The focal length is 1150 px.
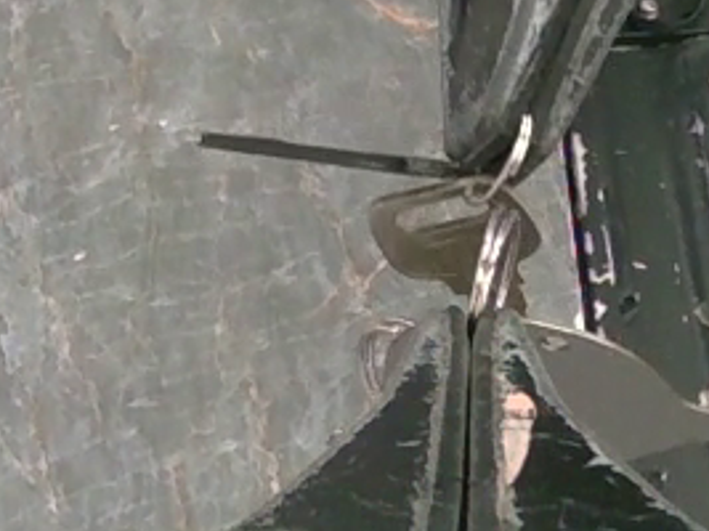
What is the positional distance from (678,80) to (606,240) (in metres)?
0.099

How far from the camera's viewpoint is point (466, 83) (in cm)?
16.3

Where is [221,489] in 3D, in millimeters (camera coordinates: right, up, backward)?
(-51, -89, -473)

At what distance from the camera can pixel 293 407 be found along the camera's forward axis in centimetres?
48.7

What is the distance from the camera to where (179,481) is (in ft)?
1.562

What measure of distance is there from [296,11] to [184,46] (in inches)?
2.35

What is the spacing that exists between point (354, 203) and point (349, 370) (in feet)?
0.275

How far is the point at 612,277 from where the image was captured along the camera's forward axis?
498mm

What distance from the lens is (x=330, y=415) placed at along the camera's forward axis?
1.586ft

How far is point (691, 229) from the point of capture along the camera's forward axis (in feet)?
1.655

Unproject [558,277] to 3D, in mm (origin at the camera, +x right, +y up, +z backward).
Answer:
(91, -5, -501)

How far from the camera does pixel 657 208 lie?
0.512 metres

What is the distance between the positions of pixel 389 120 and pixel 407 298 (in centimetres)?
9.8

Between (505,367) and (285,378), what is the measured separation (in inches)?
14.77

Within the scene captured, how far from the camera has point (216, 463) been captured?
1.570 feet

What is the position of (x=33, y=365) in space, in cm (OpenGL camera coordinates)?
(-13.5, -4.1, -51.1)

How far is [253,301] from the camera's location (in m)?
0.514
